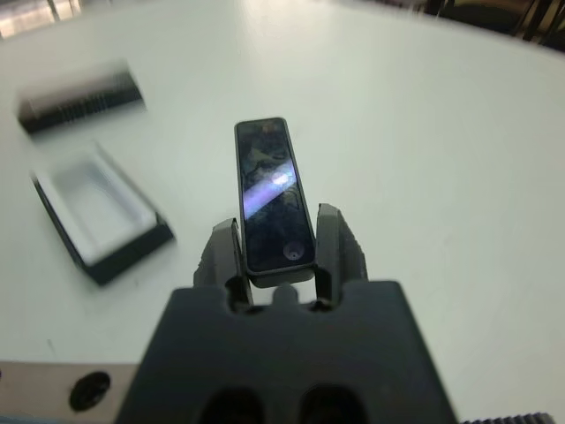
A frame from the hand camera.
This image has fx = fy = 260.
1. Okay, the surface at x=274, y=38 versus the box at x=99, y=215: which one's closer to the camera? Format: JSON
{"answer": "box at x=99, y=215"}
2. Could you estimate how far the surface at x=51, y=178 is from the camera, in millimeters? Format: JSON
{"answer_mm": 181}
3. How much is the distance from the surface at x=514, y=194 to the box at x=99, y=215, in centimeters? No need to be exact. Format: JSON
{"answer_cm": 29}
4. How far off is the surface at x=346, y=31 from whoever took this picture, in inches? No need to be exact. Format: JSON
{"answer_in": 16}
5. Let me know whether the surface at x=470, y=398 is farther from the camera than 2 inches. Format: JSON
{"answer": true}
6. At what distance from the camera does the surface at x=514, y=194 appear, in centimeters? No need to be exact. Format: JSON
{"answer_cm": 18}
